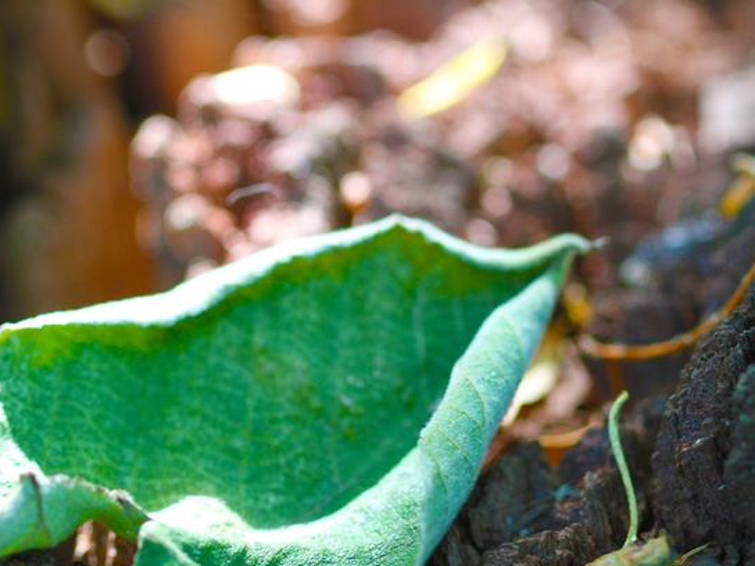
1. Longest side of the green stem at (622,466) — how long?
0.012 m.
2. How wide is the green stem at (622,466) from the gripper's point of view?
0.001 m.
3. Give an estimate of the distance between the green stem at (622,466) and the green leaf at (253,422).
0.030 m.
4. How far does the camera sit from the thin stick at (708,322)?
0.130 m.
